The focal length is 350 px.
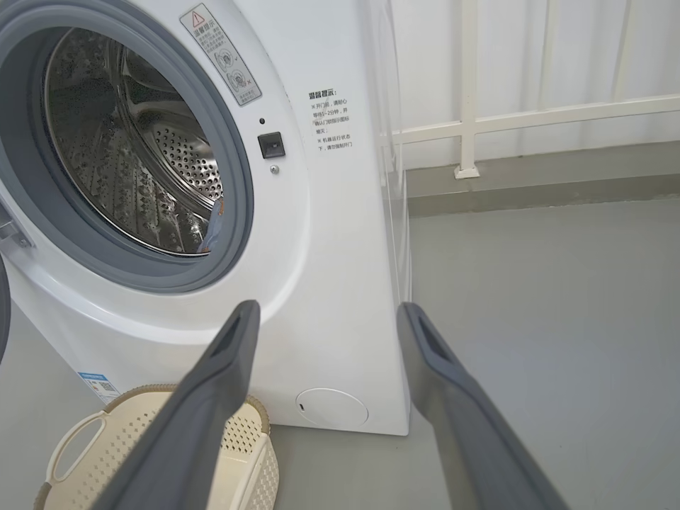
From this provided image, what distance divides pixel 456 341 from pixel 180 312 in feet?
1.623

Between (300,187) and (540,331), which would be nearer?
(300,187)

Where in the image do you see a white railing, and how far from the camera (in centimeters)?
(573, 114), 96.3 centimeters

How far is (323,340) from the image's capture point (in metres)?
0.422

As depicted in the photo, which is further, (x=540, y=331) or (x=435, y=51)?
(x=435, y=51)

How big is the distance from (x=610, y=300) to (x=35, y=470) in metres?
1.128

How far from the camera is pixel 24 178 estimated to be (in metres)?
0.394

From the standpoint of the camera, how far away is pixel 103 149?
61.1cm

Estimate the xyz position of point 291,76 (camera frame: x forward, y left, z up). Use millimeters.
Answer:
(263, 37, 139)

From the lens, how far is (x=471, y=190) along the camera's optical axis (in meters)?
1.016

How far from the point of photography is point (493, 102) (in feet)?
3.247

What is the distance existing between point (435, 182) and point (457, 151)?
11.7 cm

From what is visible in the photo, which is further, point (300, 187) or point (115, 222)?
point (115, 222)

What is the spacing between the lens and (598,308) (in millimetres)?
674

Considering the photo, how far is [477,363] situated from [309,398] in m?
0.314

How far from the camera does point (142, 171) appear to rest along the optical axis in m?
0.683

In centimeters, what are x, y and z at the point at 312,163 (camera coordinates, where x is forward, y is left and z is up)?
(30.0, 2.4, 7.9)

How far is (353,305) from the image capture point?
1.258 ft
